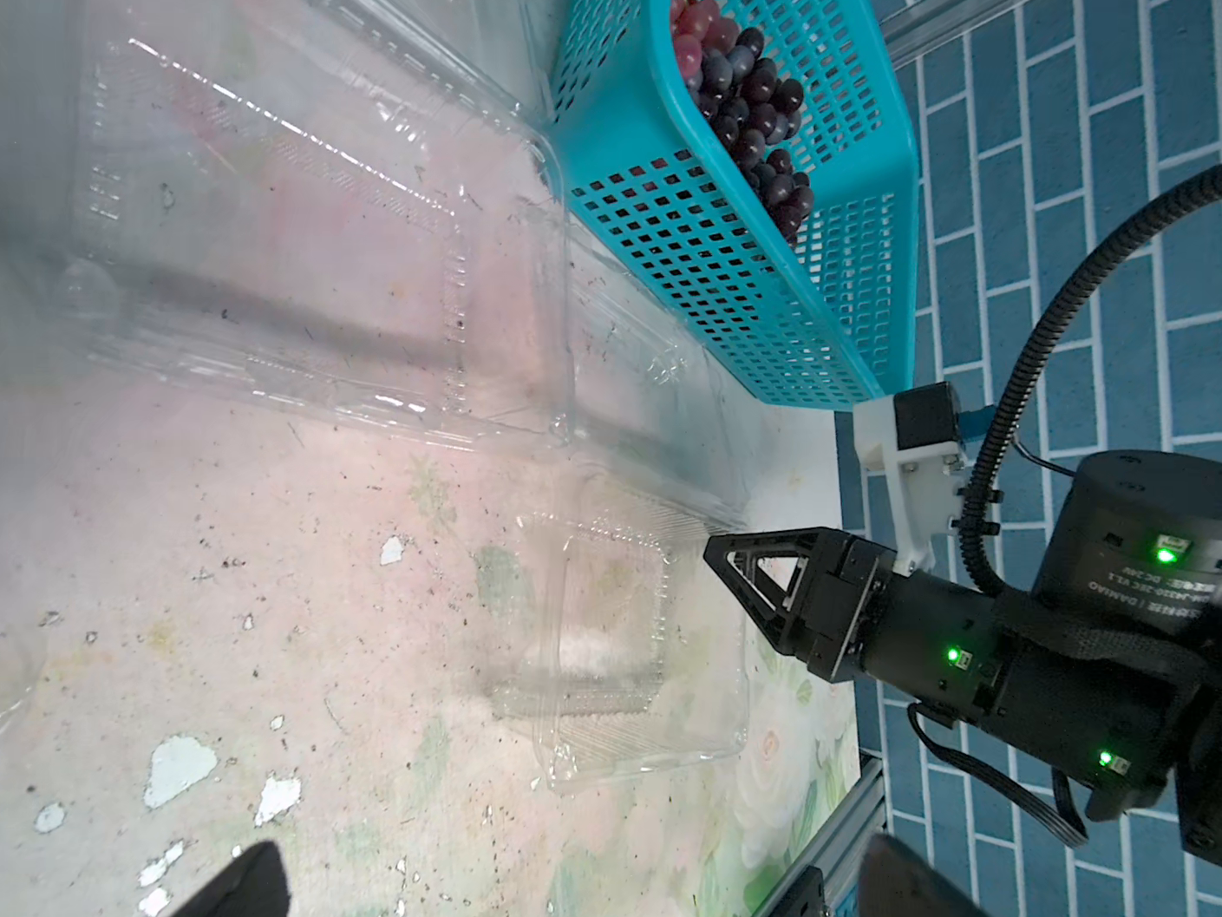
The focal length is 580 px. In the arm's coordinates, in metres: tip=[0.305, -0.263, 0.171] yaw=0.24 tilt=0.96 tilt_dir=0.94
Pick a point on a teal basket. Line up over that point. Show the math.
Teal basket: pixel (801, 317)
Where the gripper would land: (237, 703)
Gap right in the picture ≈ 0.257 m
Gap up in the picture ≈ 0.177 m
Picture right, in the arm's axes = (cos(yaw), sin(yaw)) = (cos(0.24), sin(0.24)) = (0.971, 0.238)
Picture up, in the arm's axes = (-sin(yaw), cos(yaw)) = (-0.238, 0.971)
Move = gap right * picture right + gap up * picture up = 0.257 * (0.971, 0.238) + 0.177 * (-0.238, 0.971) = (0.207, 0.233) m
New position = tip + move = (0.305, -0.263) + (0.207, 0.233) = (0.512, -0.030) m
Length of the move = sqrt(0.207^2 + 0.233^2) = 0.312 m
Lined up already (within 0.02 m)? 0.312 >= 0.02, so no
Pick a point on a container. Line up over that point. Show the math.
Container: pixel (316, 233)
Where the gripper would land: (237, 703)
Gap right in the picture ≈ 0.020 m
Gap up in the picture ≈ 0.164 m
Picture right, in the arm's axes = (cos(yaw), sin(yaw)) = (cos(0.24), sin(0.24)) = (0.971, 0.238)
Picture up, in the arm's axes = (-sin(yaw), cos(yaw)) = (-0.238, 0.971)
Move = gap right * picture right + gap up * picture up = 0.020 * (0.971, 0.238) + 0.164 * (-0.238, 0.971) = (-0.020, 0.164) m
New position = tip + move = (0.305, -0.263) + (-0.020, 0.164) = (0.285, -0.099) m
Length of the move = sqrt((-0.020)^2 + 0.164^2) = 0.165 m
Lined up already (within 0.02 m)? 0.165 >= 0.02, so no
